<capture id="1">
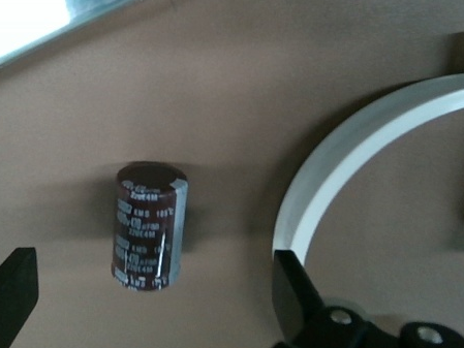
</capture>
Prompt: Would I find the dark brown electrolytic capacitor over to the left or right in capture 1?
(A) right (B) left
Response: B

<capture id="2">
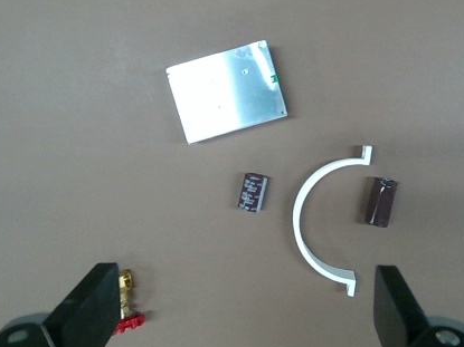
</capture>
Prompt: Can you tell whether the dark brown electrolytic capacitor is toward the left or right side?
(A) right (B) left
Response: A

